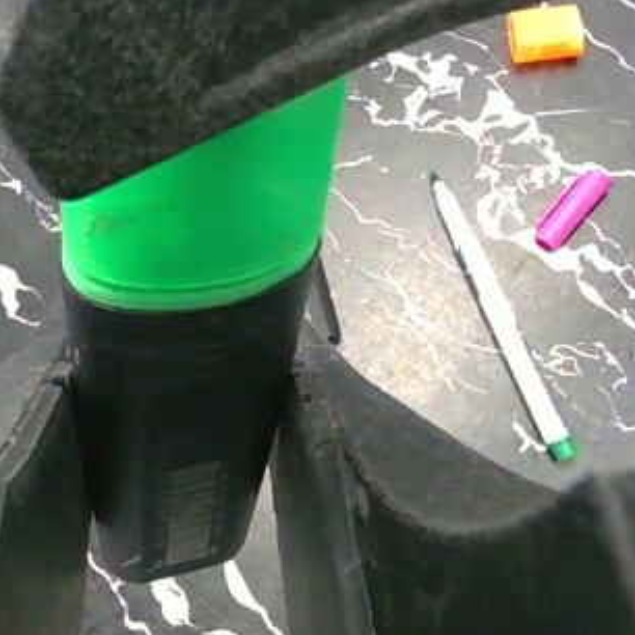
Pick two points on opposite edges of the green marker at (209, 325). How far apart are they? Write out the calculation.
Actual size ≈ 2.7 cm
Edges: (67, 301), (296, 340)
Size in pixels = √((296 − 67)² + (340 − 301)²) = 232 px
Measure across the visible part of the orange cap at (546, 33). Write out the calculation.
Actual size ≈ 3.6 cm
Edges: (506, 38), (584, 29)
Size in pixels = √((584 − 506)² + (38 − 29)²) = 79 px
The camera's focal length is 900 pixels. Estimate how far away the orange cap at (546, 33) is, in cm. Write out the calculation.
Depth = focal length × actual size ÷ size in pixels = 900 × 3.6 ÷ 79 = 41.0 cm
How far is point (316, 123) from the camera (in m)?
0.088
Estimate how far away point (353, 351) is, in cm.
39.2
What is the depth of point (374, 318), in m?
0.396
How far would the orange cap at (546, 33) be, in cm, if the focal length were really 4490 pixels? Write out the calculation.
Depth = focal length × actual size ÷ size in pixels = 4490 × 3.6 ÷ 79 = 204.6 cm
